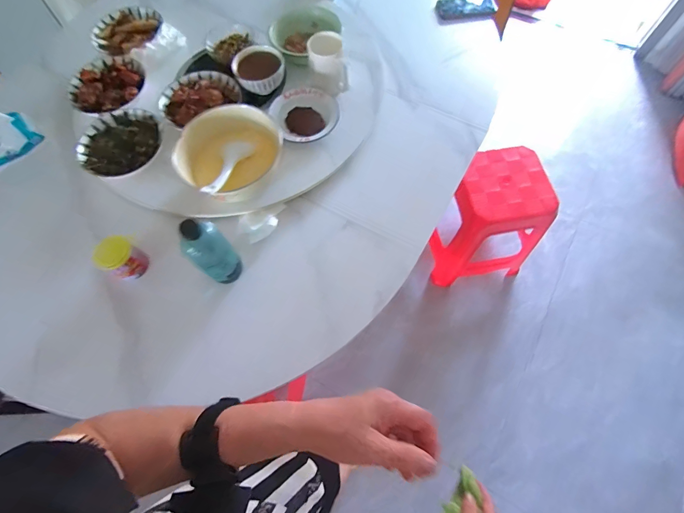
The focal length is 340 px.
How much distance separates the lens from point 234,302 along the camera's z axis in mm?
654

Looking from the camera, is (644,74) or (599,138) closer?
(599,138)

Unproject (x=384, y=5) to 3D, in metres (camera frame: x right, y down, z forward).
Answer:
(0.127, -0.739, 1.005)

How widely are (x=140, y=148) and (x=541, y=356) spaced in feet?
4.958

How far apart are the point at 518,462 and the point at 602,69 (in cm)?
219.3

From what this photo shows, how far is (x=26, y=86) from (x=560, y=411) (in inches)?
82.48

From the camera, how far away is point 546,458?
125.9cm

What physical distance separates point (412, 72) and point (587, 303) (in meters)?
1.248

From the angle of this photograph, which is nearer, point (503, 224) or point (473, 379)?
point (503, 224)

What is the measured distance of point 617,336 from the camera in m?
1.418

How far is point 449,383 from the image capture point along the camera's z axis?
4.430ft

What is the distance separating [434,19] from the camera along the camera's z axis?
0.965m

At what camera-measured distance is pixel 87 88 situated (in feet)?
2.553

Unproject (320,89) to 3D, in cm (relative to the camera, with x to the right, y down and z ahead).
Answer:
(-4.9, -37.8, 77.0)

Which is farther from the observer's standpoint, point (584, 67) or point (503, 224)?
point (584, 67)

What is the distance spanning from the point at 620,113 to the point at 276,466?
92.50 inches

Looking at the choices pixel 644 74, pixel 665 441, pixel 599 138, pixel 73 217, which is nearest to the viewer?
pixel 73 217

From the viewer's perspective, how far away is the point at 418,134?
2.554ft

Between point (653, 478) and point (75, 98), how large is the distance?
2074 mm

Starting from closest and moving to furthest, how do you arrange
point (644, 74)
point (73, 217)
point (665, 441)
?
point (73, 217), point (665, 441), point (644, 74)

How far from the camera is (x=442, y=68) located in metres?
0.909

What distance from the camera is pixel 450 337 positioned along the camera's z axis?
1394 millimetres

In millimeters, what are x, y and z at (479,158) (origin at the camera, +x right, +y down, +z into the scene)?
(471, -336, 1165)
